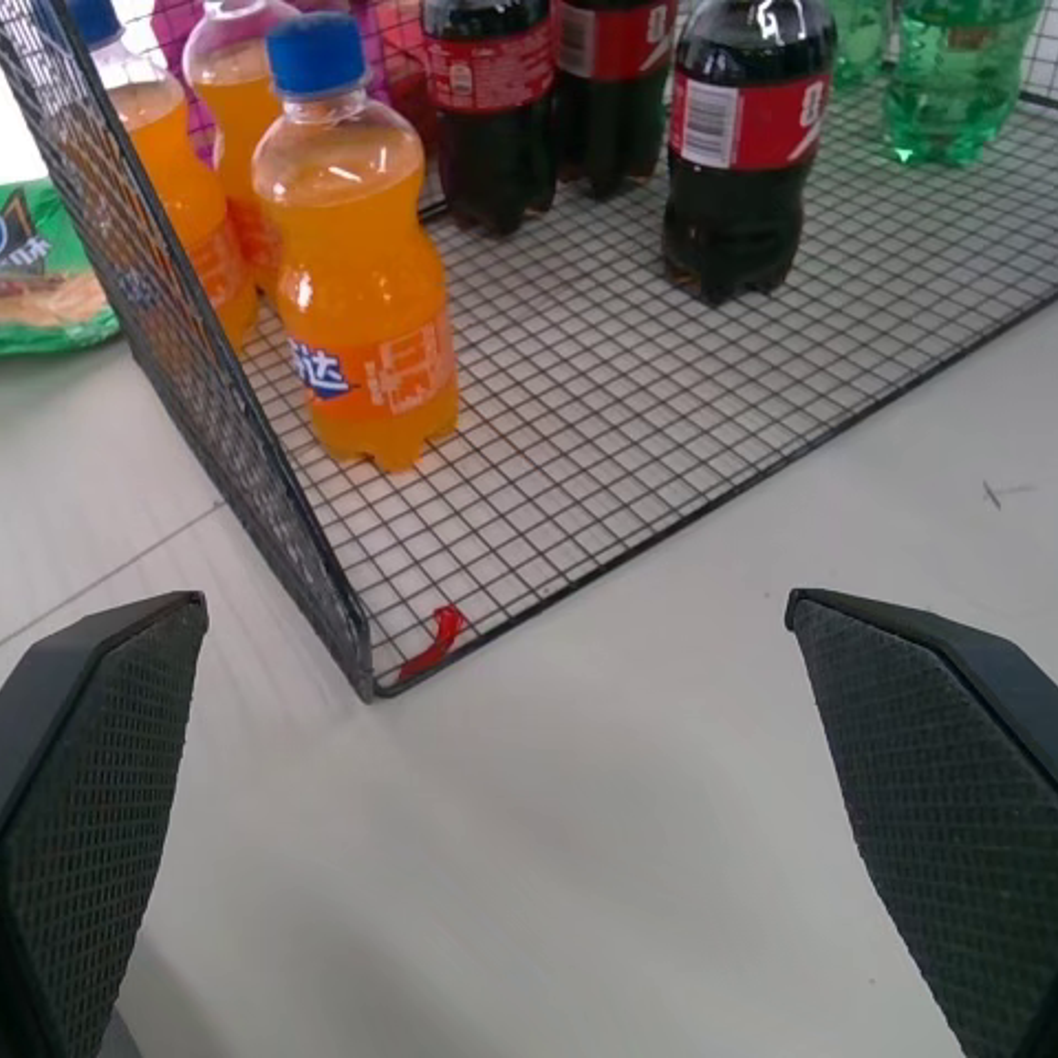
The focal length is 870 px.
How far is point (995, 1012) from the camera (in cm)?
6.8
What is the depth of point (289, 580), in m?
0.304
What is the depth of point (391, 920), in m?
0.228
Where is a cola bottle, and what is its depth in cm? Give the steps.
Pixel: (754, 60)
Edges: (671, 145), (814, 155)
Apparent size = √((814 - 671)² + (155 - 145)²) = 143 px
True size ≈ 5.6 cm
Distance = focal length × true size / apparent size = 870 × 5.6 / 143 = 34.1 cm
